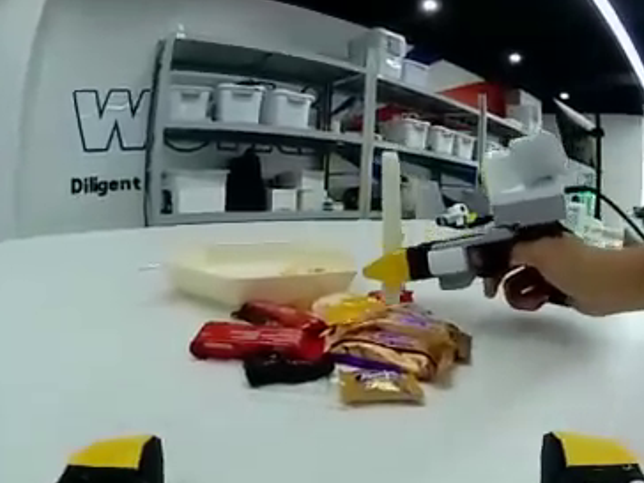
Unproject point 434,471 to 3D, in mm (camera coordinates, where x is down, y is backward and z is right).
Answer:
(91, -123, 44)

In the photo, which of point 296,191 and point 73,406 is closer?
point 73,406

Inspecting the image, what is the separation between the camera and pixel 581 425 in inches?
5.48

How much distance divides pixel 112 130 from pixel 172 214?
2.933 feet

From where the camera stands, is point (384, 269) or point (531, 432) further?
point (384, 269)

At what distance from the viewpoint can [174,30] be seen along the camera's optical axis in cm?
190.9

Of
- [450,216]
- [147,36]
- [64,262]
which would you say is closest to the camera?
[64,262]

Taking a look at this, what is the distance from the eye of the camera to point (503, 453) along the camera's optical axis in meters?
0.129

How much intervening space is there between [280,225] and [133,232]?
455 mm

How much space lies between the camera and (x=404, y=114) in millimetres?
3391

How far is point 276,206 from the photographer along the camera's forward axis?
8.925ft

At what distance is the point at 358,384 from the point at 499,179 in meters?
0.201

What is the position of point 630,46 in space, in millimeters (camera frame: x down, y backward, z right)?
(-1949, -2238, 2809)

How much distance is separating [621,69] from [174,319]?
17.732ft

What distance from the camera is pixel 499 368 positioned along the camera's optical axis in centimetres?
21.2

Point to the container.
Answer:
[260, 273]

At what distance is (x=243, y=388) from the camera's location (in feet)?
0.620

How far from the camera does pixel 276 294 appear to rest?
0.316 m
